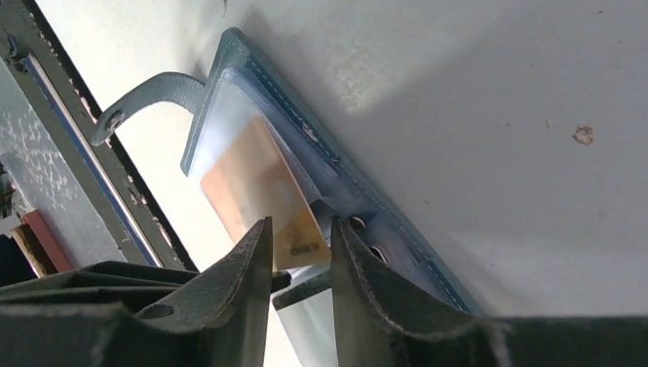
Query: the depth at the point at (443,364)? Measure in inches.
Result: Estimated at 1.6 inches.
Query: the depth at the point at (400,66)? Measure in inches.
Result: Estimated at 4.4 inches.
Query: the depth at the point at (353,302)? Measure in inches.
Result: Estimated at 3.1 inches.
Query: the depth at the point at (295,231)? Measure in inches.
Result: Estimated at 5.9 inches.
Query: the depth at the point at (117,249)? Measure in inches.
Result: Estimated at 15.2 inches.
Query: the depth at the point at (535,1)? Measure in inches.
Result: Estimated at 3.4 inches.
